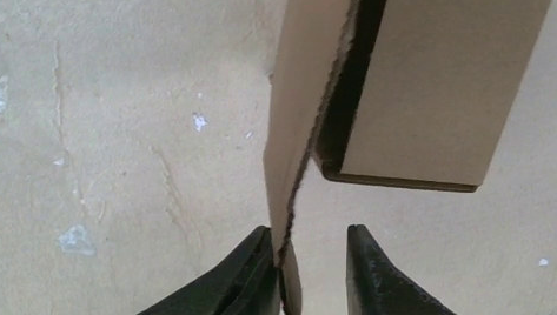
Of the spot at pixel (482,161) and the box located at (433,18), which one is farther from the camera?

the spot at pixel (482,161)

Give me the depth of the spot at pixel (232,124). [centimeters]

about 23.4 centimeters

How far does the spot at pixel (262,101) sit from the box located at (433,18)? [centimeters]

about 11.7 centimeters

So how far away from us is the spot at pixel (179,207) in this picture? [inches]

about 9.9 inches

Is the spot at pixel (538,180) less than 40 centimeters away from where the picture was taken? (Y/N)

Y

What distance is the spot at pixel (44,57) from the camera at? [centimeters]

about 21.7 centimeters

